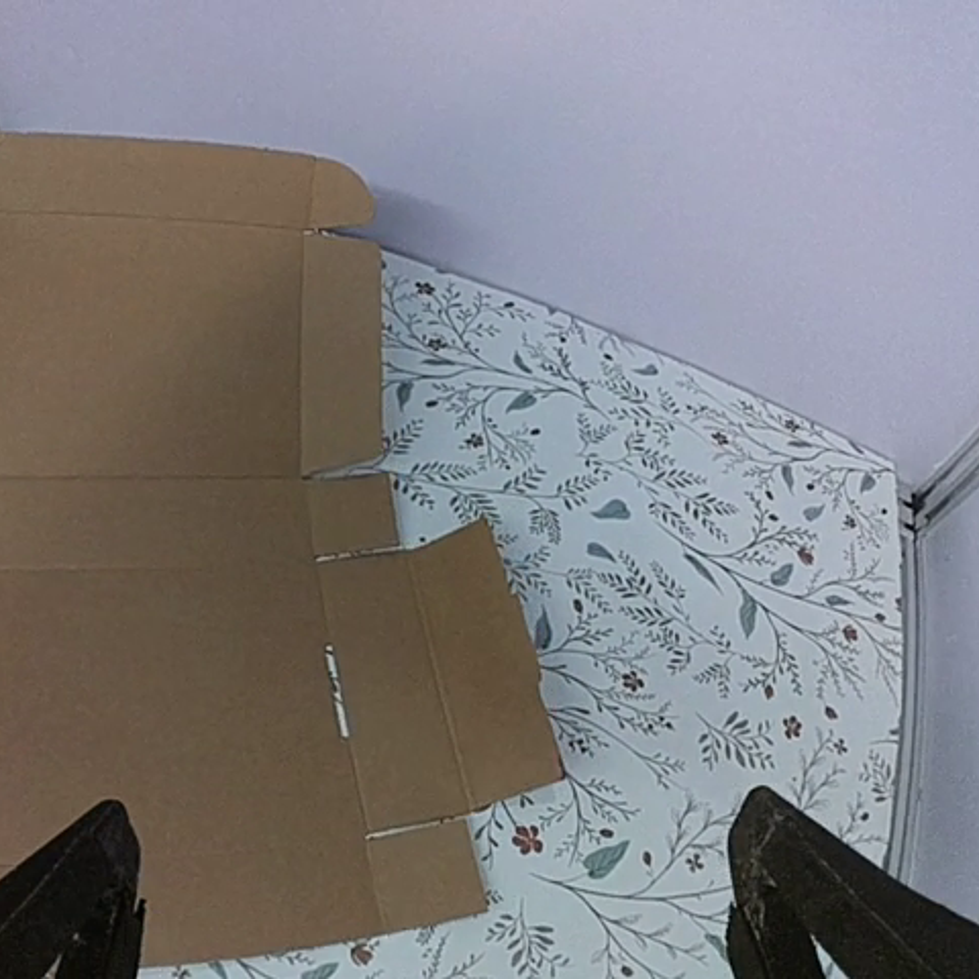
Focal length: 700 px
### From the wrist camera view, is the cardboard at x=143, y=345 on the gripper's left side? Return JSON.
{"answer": true}

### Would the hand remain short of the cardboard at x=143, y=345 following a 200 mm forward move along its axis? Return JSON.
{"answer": true}

